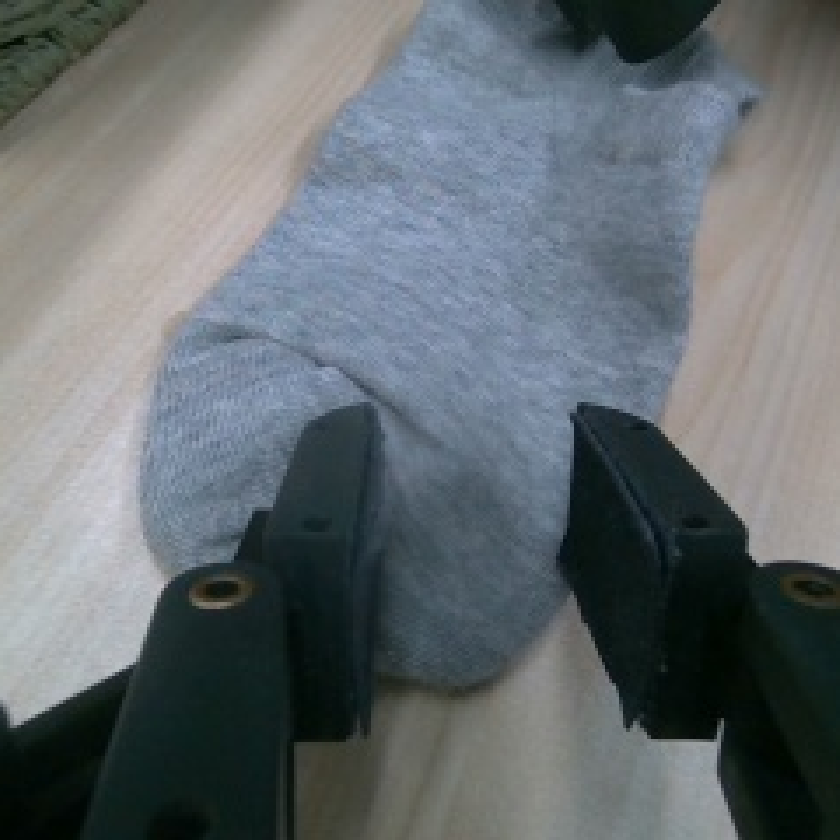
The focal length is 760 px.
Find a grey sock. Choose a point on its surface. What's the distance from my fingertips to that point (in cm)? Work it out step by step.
Where the fingertips would meet: pixel (472, 463), depth ≈ 11.2 cm
Grey sock: pixel (456, 288), depth ≈ 13.2 cm
Ahead = object depth - fingertip depth = 13.2 - 11.2 = 2.0 cm
Right of the fingertips ≈ -0.1 cm
Down from the fingertips ≈ -2.9 cm
Total distance = √(ahead² + right² + down²) = √(2.0² + (-0.1)² + (-2.9)²) = 3.5 cm
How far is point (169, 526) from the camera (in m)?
0.105
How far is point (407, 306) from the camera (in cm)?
12.7
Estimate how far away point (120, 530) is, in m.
0.107
